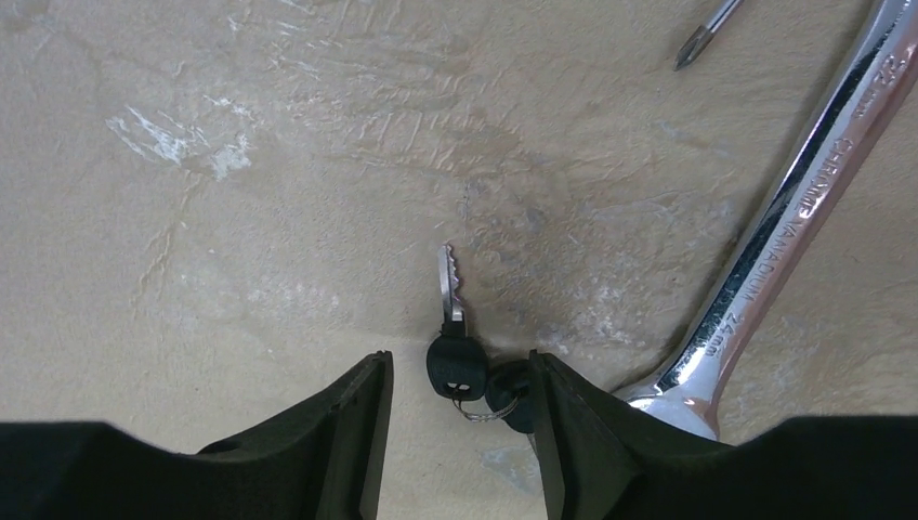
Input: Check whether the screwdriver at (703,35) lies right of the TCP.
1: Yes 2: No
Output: 1
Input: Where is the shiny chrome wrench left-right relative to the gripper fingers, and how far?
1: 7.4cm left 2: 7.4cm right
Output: 2
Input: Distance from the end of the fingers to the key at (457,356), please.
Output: 1.2cm
